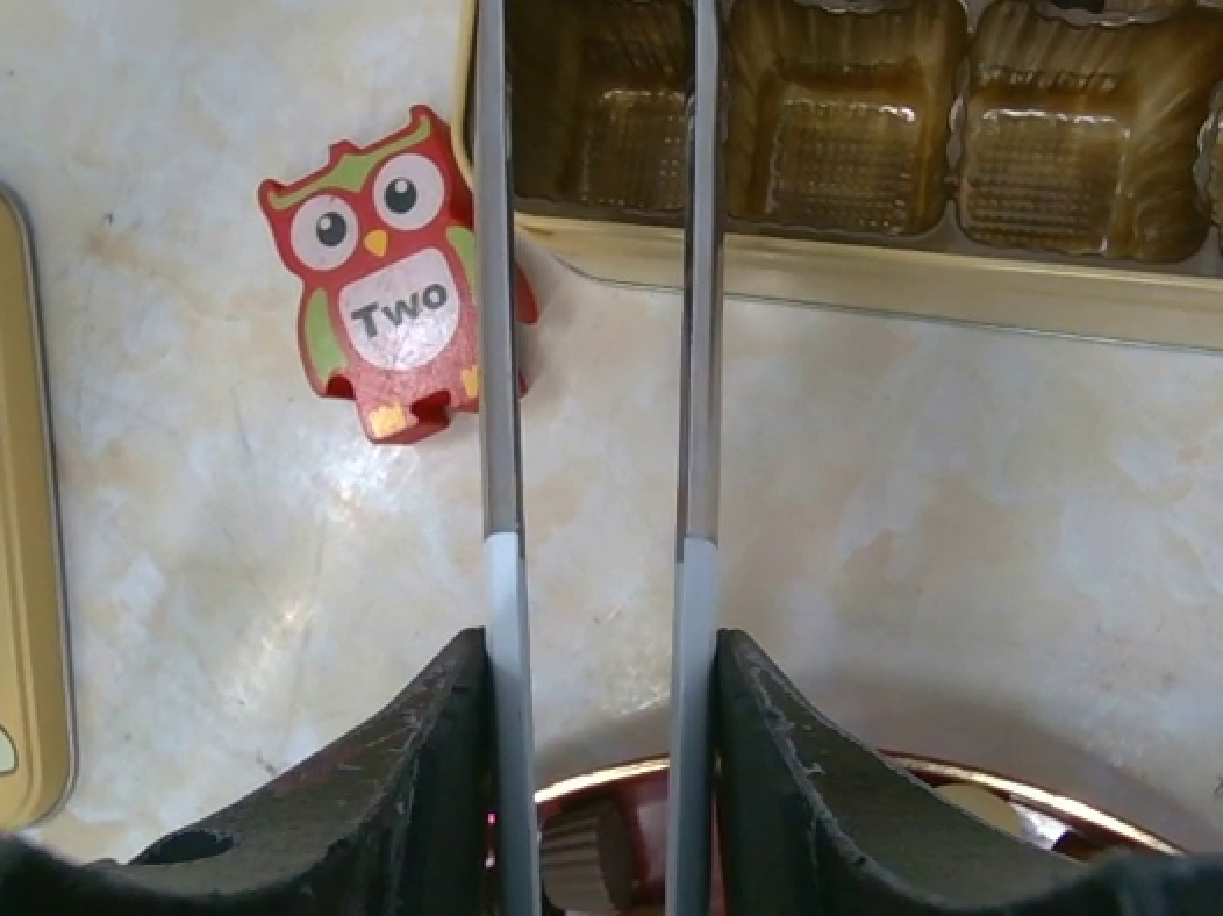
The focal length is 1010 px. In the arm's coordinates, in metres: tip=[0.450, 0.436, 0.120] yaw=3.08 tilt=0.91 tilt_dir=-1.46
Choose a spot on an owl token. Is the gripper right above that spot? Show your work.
Owl token: at (370, 217)
Going straight down, the gripper lands at: (696, 607)
Gap right in the image ~ -0.075 m
Gap up in the image ~ 0.091 m
Image right, in the arm's axes = (cos(yaw), sin(yaw)) = (cos(3.08), sin(3.08)) = (-0.998, 0.062)
Image up, in the arm's axes = (-sin(yaw), cos(yaw)) = (-0.062, -0.998)
Move = gap right * image right + gap up * image up = -0.075 * (-0.998, 0.062) + 0.091 * (-0.062, -0.998) = (0.069, -0.095) m
Goal = tip + move = (0.450, 0.436) + (0.069, -0.095) = (0.519, 0.341) m
Length of the move = sqrt(0.069**2 + (-0.095)**2) = 0.117 m
Lined up (within 0.02 m)? 0.117 >= 0.02, so no
